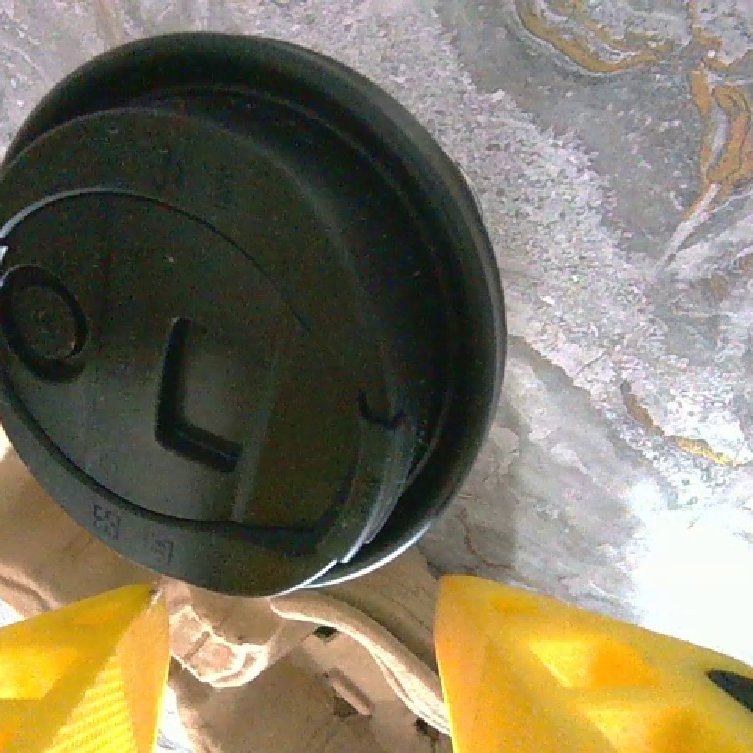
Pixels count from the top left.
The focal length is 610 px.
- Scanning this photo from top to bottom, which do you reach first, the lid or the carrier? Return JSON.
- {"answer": "the lid"}
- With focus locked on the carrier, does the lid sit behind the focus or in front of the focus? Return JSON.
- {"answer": "in front of the focus"}
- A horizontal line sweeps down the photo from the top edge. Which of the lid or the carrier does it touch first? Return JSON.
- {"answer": "the lid"}
